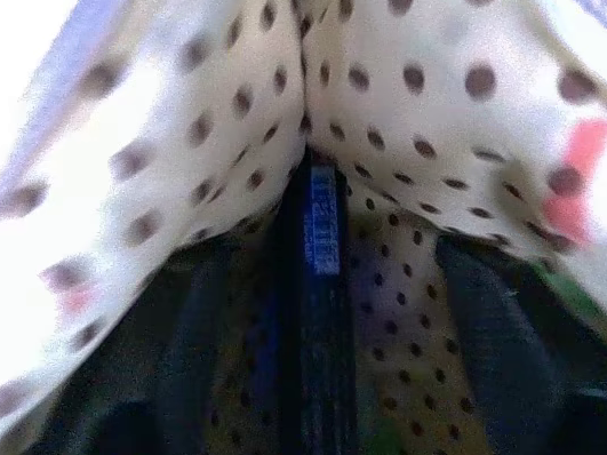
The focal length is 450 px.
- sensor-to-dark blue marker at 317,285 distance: 4 in
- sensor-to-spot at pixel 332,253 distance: 4 in
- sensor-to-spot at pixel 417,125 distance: 3 in
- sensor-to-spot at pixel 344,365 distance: 4 in
